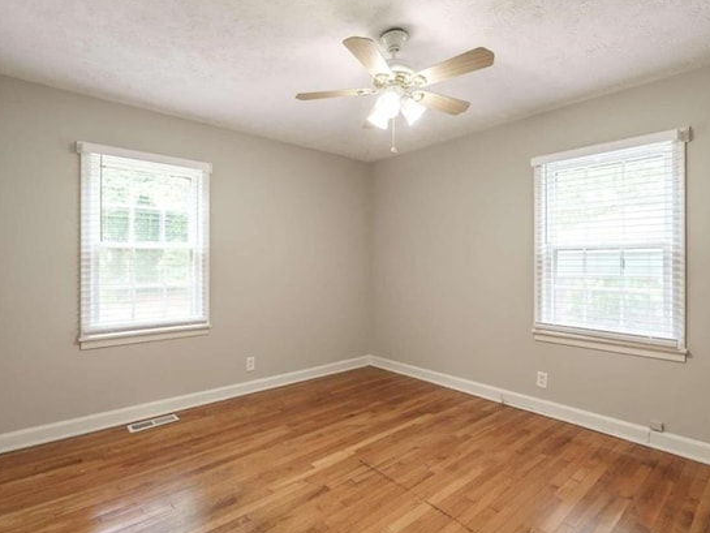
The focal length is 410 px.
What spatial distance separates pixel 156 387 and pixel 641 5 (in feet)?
13.3

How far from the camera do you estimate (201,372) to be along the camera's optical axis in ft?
11.9

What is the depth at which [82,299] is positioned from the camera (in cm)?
297

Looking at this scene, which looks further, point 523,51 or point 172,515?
point 523,51

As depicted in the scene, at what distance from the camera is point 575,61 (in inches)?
101

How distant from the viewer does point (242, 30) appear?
2.17 metres

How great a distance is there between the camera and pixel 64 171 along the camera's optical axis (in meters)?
2.89

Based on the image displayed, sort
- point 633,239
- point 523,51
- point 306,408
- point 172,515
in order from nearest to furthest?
point 172,515 < point 523,51 < point 633,239 < point 306,408

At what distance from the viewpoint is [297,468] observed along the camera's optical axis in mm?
2528

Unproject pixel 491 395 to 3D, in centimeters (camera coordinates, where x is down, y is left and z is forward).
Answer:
(118, -125, 376)

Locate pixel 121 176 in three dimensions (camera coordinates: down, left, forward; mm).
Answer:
(-706, 1832, 3153)

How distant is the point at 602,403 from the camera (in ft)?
10.2

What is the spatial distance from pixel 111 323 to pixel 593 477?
11.4ft

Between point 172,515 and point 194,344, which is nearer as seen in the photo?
point 172,515

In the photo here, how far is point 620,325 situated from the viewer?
3.02m

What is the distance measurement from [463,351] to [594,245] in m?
1.55

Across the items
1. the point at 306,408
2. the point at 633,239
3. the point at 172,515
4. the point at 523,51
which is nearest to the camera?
the point at 172,515

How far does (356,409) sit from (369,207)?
2469mm

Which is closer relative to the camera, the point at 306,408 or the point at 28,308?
the point at 28,308

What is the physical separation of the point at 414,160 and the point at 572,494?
11.0 feet

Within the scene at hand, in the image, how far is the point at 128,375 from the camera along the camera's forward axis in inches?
126

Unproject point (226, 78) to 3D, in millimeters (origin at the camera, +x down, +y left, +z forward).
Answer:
(-1277, 880, 2741)

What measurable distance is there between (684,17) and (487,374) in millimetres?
2898
